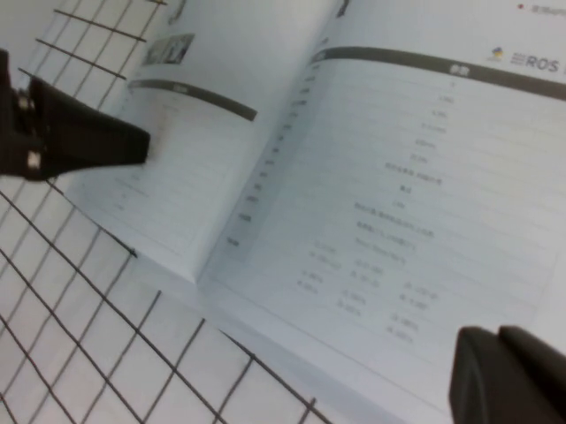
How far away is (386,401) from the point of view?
26.2 cm

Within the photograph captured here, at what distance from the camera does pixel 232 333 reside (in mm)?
335

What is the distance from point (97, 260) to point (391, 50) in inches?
10.55

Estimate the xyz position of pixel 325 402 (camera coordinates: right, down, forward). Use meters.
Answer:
(0.024, 0.098, 0.295)

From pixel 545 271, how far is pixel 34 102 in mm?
283

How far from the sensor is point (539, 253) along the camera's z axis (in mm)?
248

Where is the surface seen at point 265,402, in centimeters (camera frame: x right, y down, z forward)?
(-0.9, 10.5, 31.5)

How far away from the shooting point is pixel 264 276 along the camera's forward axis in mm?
310

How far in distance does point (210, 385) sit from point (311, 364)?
0.086 metres

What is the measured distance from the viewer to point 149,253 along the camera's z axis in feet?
1.191

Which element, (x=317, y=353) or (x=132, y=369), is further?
(x=132, y=369)

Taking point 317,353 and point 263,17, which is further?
point 263,17

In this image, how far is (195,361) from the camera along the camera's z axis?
35.0 centimetres

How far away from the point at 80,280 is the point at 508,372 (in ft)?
1.271

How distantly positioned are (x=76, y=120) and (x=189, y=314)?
14.3 cm

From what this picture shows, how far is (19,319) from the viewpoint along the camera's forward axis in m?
0.452

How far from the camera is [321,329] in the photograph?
27.8cm

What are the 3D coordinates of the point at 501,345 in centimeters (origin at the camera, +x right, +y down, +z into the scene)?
(4.2, 2.4, 10.4)

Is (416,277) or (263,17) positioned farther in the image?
(263,17)

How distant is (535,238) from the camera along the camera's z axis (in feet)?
0.821

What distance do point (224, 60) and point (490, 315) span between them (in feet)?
0.824
